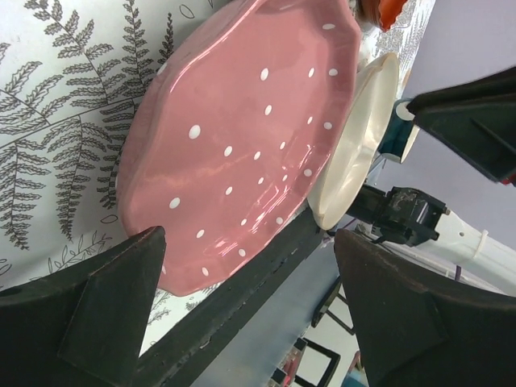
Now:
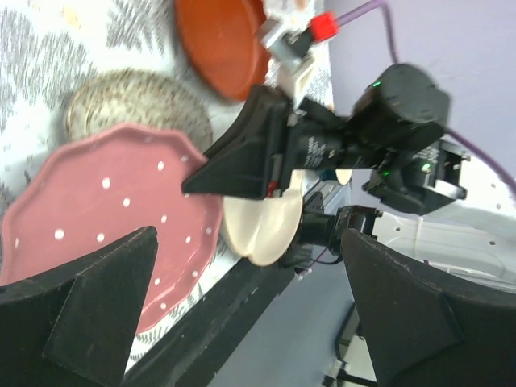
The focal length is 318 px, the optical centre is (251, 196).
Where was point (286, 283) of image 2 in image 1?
[313, 248]
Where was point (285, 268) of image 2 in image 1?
[318, 233]
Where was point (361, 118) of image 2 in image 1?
moved
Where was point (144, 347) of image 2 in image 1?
[199, 297]
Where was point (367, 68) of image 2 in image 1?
[463, 42]
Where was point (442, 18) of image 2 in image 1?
out of view
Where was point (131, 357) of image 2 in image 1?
[185, 306]
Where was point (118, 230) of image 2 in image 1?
[246, 147]
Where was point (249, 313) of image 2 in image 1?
[281, 273]
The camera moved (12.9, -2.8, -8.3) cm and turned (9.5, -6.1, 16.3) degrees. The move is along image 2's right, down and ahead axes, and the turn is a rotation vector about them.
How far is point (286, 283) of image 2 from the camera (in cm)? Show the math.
Match in image 1: (313, 248)
Lens distortion: small
With the camera's turn undone = (313, 248) rotated by (-9.5, 6.1, -16.3) degrees = (373, 280)
Parallax in x = 373 − 286 = 87 px
Pixels from centre = 373 − 251 = 122 px
Depth = (focal length × move right − pixels from centre × move ahead) ÷ parallax = (318 × 12.9 − 122 × (-8.3)) ÷ 87 = (4102.2 − (-1012.6)) ÷ 87 = 5114.8 ÷ 87 = 58.8 cm
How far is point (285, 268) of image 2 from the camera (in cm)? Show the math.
Match in image 1: (318, 233)
Lens distortion: small
With the camera's turn undone = (318, 233) rotated by (-9.5, 6.1, -16.3) degrees = (372, 262)
Parallax in x = 372 − 285 = 87 px
Pixels from centre = 372 − 251 = 121 px
Depth = (focal length × move right − pixels from centre × move ahead) ÷ parallax = (318 × 12.9 − 121 × (-8.3)) ÷ 87 = (4102.2 − (-1004.3)) ÷ 87 = 5106.5 ÷ 87 = 58.7 cm
